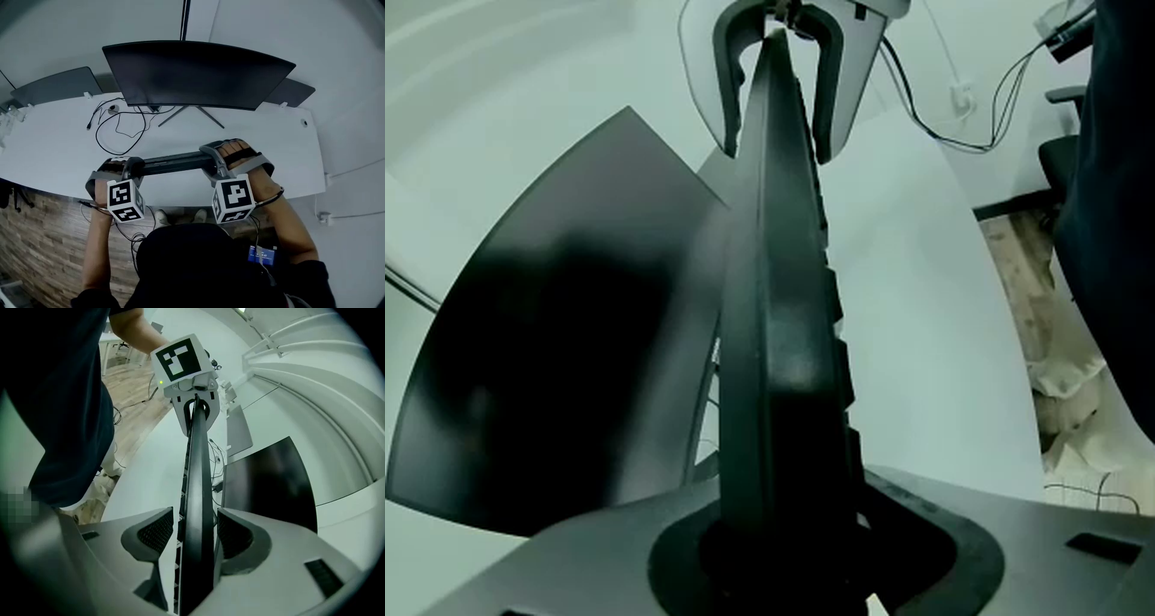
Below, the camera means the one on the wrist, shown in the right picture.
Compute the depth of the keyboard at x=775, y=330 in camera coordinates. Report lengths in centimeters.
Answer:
Roughly 7.7 centimeters
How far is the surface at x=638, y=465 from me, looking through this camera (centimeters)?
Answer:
Roughly 29.4 centimeters
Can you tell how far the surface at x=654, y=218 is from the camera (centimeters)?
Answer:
Roughly 41.8 centimeters
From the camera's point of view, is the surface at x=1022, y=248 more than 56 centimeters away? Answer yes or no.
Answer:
Yes
